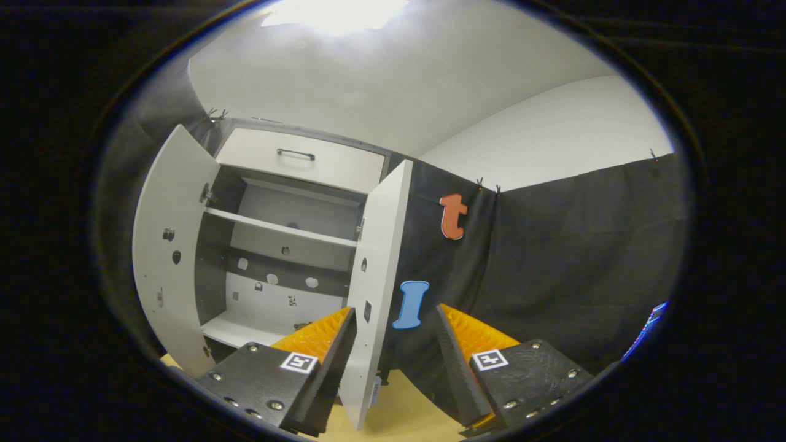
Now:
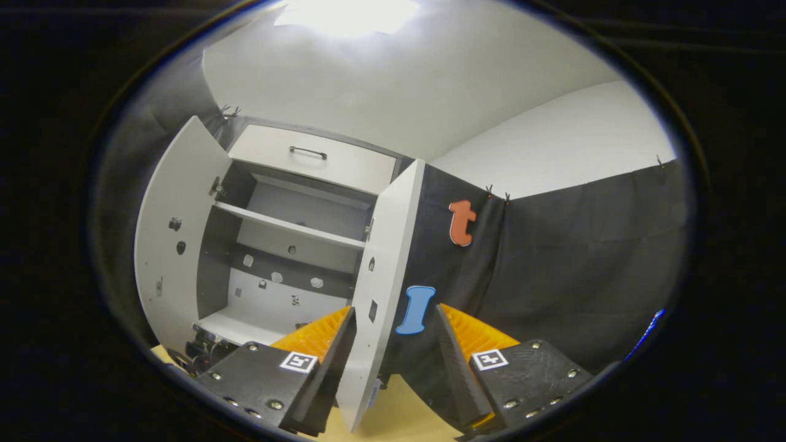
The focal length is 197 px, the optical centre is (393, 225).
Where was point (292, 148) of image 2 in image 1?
[280, 151]
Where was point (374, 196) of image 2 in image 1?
[364, 195]
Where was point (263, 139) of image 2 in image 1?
[250, 142]
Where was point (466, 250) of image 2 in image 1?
[459, 243]
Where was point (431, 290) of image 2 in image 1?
[425, 284]
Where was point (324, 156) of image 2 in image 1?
[312, 157]
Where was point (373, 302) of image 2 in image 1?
[367, 303]
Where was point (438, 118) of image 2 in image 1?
[427, 111]
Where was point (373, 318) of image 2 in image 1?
[368, 319]
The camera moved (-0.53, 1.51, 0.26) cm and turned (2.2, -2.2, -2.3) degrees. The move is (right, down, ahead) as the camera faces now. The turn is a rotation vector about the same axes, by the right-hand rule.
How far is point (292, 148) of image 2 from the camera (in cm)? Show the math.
Same point in image 1: (280, 151)
Lens distortion: too large to triangulate
Depth ≈ 46.6 cm
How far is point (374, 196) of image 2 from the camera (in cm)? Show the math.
Same point in image 1: (364, 195)
Lens distortion: small
Corrected for the turn = (364, 195) rotated by (-2.2, 2.2, 2.3) degrees = (373, 202)
Shift in y = 202 − 196 = 6 px, too small to triangulate
Depth ≈ 53.7 cm
